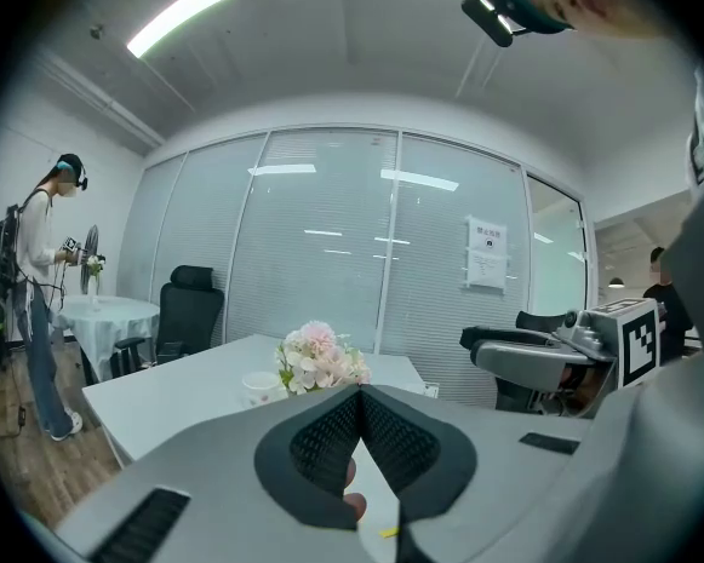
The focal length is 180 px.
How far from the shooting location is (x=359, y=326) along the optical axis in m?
1.14

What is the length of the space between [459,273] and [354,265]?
701 millimetres

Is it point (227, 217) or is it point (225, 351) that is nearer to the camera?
point (225, 351)

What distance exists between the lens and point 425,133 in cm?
115.3

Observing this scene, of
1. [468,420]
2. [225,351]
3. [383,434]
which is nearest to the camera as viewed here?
[468,420]

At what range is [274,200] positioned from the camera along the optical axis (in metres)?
1.25

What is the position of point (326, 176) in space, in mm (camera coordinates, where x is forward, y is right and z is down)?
(1226, -190, -762)

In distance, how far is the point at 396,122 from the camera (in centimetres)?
121.2

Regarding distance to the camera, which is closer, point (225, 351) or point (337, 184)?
point (225, 351)

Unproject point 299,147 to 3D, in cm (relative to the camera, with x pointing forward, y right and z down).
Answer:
(127.0, -42.7, -107.7)

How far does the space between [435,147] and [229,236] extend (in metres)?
1.73

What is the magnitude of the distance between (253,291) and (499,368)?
4.488 ft

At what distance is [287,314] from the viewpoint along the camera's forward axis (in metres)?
1.18

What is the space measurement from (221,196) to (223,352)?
1.28m

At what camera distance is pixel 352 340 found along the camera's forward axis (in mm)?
1137

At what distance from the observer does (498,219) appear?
3.569 ft

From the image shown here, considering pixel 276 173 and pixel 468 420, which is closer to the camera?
pixel 468 420

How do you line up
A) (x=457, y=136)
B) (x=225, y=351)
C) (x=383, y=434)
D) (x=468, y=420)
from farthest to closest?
1. (x=457, y=136)
2. (x=225, y=351)
3. (x=383, y=434)
4. (x=468, y=420)

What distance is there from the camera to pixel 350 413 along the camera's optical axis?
8.6 centimetres

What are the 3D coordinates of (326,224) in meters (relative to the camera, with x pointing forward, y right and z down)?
(1.199, -0.172, -0.382)

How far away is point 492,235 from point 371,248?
0.88m

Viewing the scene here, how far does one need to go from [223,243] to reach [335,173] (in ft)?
3.25

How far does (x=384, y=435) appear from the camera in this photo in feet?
0.22
